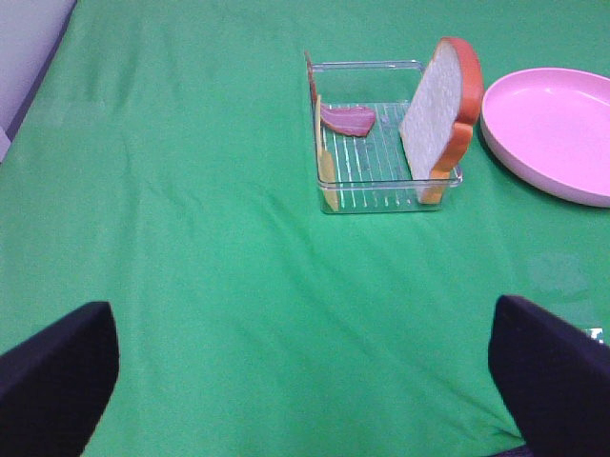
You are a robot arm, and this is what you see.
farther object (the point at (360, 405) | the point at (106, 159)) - the point at (106, 159)
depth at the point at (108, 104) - 22.3 inches
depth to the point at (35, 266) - 16.5 inches
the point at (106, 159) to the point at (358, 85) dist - 12.1 inches
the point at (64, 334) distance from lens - 3.8 inches
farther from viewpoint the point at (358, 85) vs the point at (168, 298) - the point at (358, 85)
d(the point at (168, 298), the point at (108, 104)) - 11.2 inches
